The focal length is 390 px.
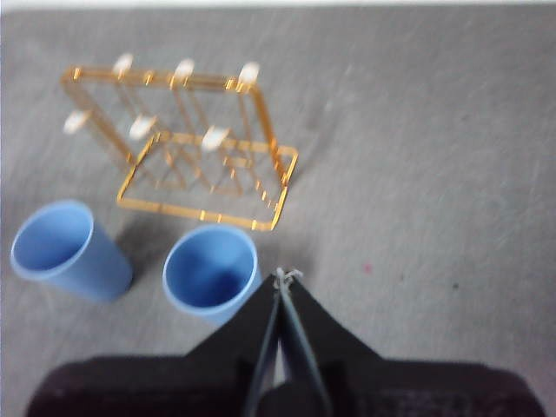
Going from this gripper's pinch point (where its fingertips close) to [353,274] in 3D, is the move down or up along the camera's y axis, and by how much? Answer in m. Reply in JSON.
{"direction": "down", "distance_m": 0.044}

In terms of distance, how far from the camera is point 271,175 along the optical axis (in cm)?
51.9

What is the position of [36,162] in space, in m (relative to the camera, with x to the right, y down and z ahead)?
(-0.377, -0.068, 0.599)

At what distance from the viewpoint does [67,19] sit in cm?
82.1

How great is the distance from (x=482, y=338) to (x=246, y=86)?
0.332 meters

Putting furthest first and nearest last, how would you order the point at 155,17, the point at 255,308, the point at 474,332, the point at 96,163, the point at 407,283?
the point at 155,17 > the point at 96,163 > the point at 407,283 > the point at 474,332 > the point at 255,308

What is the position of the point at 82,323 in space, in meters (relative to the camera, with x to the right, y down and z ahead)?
(-0.228, 0.132, 0.445)

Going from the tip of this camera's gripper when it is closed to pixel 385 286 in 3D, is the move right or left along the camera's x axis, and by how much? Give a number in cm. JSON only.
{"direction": "right", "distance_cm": 10.6}

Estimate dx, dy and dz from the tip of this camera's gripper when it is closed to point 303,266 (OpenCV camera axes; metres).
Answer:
(0.020, 0.037, 0.320)

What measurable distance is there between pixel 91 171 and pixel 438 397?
0.605 metres

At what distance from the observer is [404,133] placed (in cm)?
52.4

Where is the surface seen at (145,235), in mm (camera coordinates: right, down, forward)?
(-177, 36, 498)

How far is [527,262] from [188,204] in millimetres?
398

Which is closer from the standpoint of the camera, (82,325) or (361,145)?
(82,325)

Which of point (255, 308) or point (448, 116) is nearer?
point (255, 308)

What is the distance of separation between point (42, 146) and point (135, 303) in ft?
1.111

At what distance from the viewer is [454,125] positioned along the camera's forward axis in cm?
51.8

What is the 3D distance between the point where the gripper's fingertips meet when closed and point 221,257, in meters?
0.296

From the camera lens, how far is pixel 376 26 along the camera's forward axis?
65.4 centimetres

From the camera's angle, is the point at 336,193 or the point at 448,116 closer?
the point at 336,193

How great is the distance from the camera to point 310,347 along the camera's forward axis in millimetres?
84

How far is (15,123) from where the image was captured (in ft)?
2.161

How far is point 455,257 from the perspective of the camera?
42.2cm

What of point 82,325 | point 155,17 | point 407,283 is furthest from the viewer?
point 155,17

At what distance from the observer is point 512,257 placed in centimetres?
41.3

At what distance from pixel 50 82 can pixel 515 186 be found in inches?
29.85

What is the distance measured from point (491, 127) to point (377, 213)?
0.639 feet
